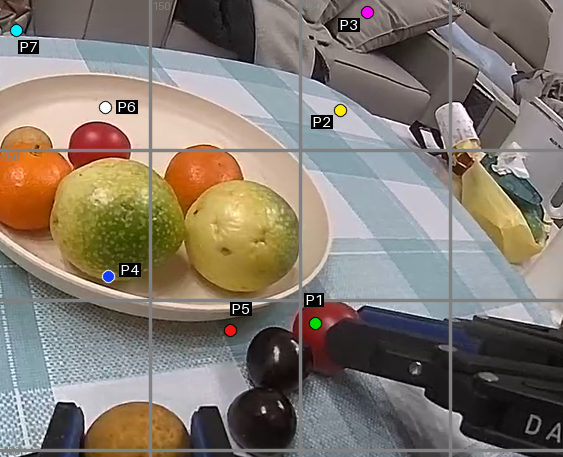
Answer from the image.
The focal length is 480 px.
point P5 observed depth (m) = 0.234
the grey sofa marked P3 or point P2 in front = point P2
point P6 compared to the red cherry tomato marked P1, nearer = red cherry tomato marked P1
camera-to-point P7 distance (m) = 1.249
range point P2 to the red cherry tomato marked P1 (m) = 0.418
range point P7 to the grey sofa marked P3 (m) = 1.182
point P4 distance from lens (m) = 0.194
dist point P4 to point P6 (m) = 0.180
